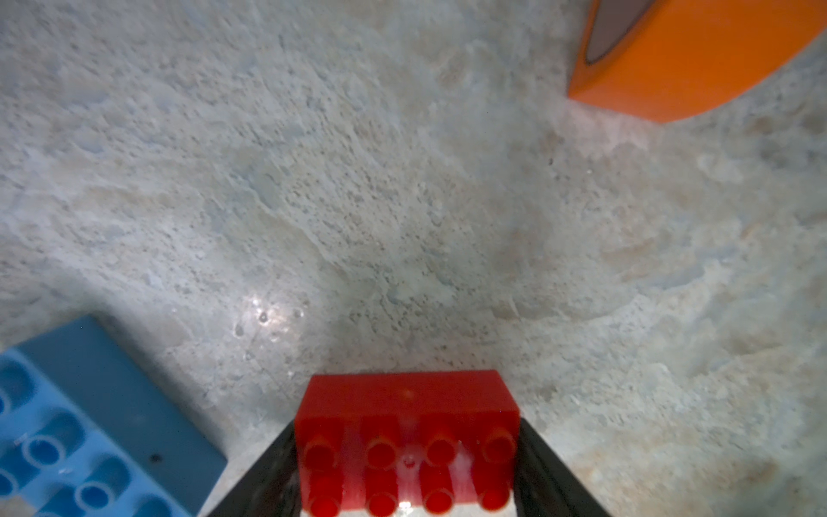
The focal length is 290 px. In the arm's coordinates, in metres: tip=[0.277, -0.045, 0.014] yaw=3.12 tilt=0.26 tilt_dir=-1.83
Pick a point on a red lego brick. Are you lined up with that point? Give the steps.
Red lego brick: pixel (407, 430)
Going straight down, the gripper lands at: (408, 428)
Offset right in the picture: about -0.001 m
Offset up in the picture: about 0.010 m
Picture right, in the arm's axes = (cos(yaw), sin(yaw)) = (cos(3.12), sin(3.12)) = (-1.000, 0.022)
Picture up, in the arm's axes = (-sin(yaw), cos(yaw)) = (-0.022, -1.000)
Move = offset right * picture right + offset up * picture up = -0.001 * (-1.000, 0.022) + 0.010 * (-0.022, -1.000) = (0.001, -0.010) m
Target = tip + move = (0.277, -0.045) + (0.001, -0.010) = (0.278, -0.055) m
Length of the move = sqrt(0.001^2 + (-0.010)^2) = 0.010 m
Lined up (within 0.02 m)? 0.010 < 0.02, so yes
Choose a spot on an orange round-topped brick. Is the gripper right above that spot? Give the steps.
Orange round-topped brick: pixel (698, 54)
Going straight down, the gripper lands at: (408, 428)
Offset right in the picture: about 0.061 m
Offset up in the picture: about 0.097 m
Picture right, in the arm's axes = (cos(yaw), sin(yaw)) = (cos(3.12), sin(3.12)) = (-1.000, 0.022)
Picture up, in the arm's axes = (-sin(yaw), cos(yaw)) = (-0.022, -1.000)
Move = offset right * picture right + offset up * picture up = 0.061 * (-1.000, 0.022) + 0.097 * (-0.022, -1.000) = (-0.063, -0.096) m
Target = tip + move = (0.277, -0.045) + (-0.063, -0.096) = (0.214, -0.141) m
Length of the move = sqrt((-0.063)^2 + (-0.096)^2) = 0.115 m
Lined up (within 0.02 m)? 0.115 >= 0.02, so no
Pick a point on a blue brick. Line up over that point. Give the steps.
Blue brick: pixel (90, 425)
Going straight down, the gripper lands at: (408, 428)
Offset right in the picture: about -0.087 m
Offset up in the picture: about 0.013 m
Picture right, in the arm's axes = (cos(yaw), sin(yaw)) = (cos(3.12), sin(3.12)) = (-1.000, 0.022)
Picture up, in the arm's axes = (-sin(yaw), cos(yaw)) = (-0.022, -1.000)
Move = offset right * picture right + offset up * picture up = -0.087 * (-1.000, 0.022) + 0.013 * (-0.022, -1.000) = (0.087, -0.015) m
Target = tip + move = (0.277, -0.045) + (0.087, -0.015) = (0.364, -0.060) m
Length of the move = sqrt(0.087^2 + (-0.015)^2) = 0.088 m
Lined up before moving (within 0.02 m)? 0.088 >= 0.02, so no
